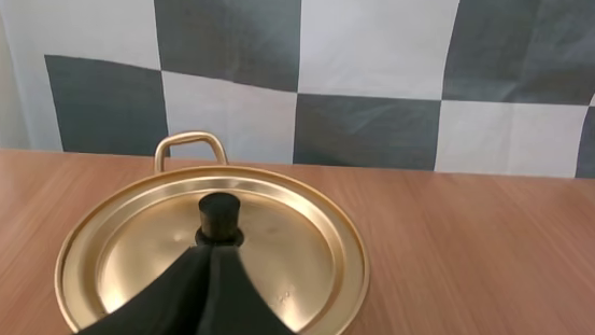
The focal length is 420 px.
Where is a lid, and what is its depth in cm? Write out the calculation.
Location: (138, 260)
Opposite edges: (76, 227), (363, 248)
Span in pixels = sqrt((363 - 76)^2 + (248 - 227)^2) = 288 px
Real span ≈ 16.9 cm
Depth = focal length * real span / span in pixels = 420 * 16.9 / 288 = 24.6 cm
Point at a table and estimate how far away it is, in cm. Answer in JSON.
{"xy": [477, 266], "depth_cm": 33.0}
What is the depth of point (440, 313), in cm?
28.7
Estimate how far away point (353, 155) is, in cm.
46.2
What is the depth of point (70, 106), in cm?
52.7
